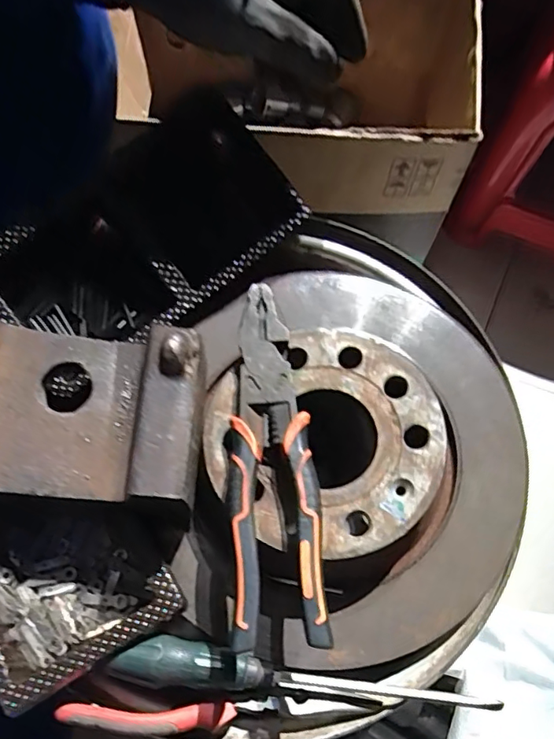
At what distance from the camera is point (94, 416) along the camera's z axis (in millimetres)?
315

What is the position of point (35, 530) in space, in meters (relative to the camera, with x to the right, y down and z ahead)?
(-0.160, 0.110, 0.333)

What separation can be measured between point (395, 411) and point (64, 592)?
0.788 ft

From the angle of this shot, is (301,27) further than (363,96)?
No

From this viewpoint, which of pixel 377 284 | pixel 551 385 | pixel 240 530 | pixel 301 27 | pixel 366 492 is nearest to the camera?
pixel 240 530

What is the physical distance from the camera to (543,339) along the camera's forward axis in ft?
2.491

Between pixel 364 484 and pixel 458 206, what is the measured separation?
0.559 meters

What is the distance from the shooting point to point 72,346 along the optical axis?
330 millimetres

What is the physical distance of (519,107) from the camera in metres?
0.608

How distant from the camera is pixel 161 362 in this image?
30.2 centimetres

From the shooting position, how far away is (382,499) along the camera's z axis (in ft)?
0.992

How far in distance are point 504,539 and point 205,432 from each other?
0.662 ft

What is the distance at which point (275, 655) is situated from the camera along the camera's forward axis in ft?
0.974

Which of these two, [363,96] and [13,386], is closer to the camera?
[13,386]

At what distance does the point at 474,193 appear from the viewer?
0.733 m

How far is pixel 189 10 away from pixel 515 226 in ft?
1.747

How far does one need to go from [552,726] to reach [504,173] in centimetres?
59.3

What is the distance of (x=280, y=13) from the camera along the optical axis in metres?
0.333

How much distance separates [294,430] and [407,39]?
51.3cm

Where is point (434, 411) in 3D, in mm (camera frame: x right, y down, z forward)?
(95, 31, 324)

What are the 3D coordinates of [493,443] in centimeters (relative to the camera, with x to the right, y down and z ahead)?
(14.4, 5.5, 35.3)

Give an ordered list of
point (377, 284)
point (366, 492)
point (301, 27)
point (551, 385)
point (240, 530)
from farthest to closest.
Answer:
point (551, 385)
point (377, 284)
point (301, 27)
point (366, 492)
point (240, 530)
